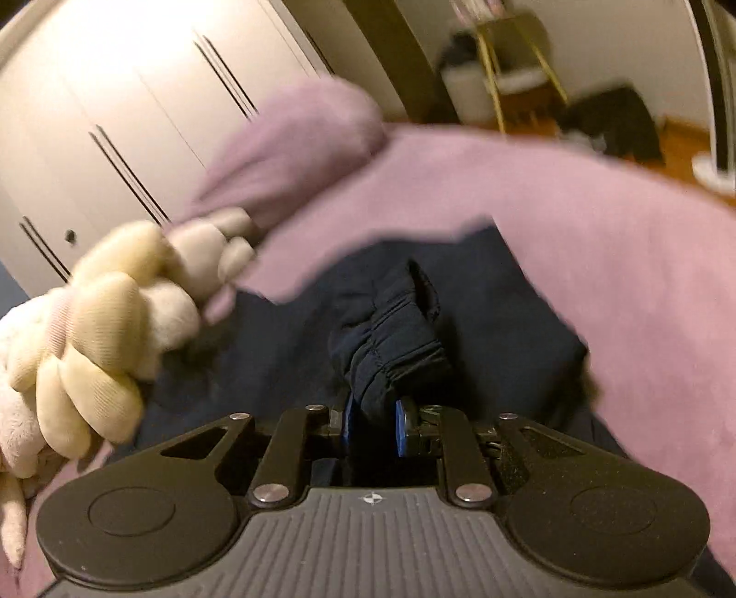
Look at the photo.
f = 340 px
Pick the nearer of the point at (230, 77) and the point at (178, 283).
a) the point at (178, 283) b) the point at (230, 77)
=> a
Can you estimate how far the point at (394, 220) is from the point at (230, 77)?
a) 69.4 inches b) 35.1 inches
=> a
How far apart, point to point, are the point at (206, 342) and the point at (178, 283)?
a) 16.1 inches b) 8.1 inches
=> b
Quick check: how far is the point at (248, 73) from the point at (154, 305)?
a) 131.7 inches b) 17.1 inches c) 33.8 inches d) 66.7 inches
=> d
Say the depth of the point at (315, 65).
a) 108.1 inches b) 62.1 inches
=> b
